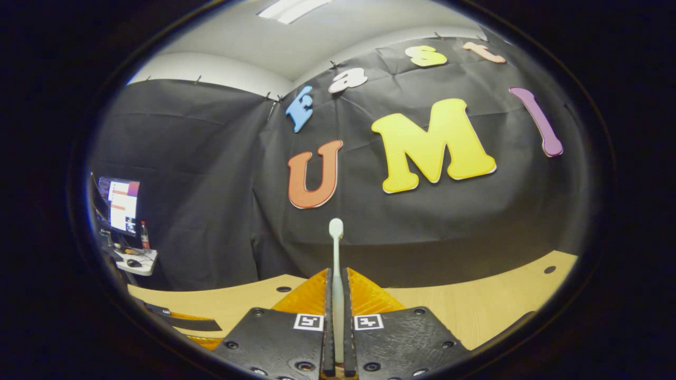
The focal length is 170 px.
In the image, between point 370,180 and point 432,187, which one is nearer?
point 432,187

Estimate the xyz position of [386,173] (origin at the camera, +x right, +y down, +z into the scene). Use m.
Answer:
(0.147, -0.075, 0.511)

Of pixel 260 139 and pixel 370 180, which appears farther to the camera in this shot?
pixel 260 139

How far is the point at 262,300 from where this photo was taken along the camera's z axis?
377 millimetres

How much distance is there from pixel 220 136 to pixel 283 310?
126.2 cm

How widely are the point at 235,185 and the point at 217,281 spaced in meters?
0.697

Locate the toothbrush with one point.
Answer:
[337,253]

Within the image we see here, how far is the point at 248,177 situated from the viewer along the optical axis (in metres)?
0.979

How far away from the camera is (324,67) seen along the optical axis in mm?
1577

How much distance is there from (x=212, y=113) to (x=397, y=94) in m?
1.198

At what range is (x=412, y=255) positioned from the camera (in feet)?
1.343

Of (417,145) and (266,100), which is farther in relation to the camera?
(266,100)

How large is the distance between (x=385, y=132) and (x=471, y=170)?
324 millimetres

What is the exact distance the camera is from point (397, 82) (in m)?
0.548

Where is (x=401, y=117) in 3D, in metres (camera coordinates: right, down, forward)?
(0.218, -0.306, 0.512)

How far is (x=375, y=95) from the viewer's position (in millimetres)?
603

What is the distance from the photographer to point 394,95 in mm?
547

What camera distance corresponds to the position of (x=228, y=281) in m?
0.712
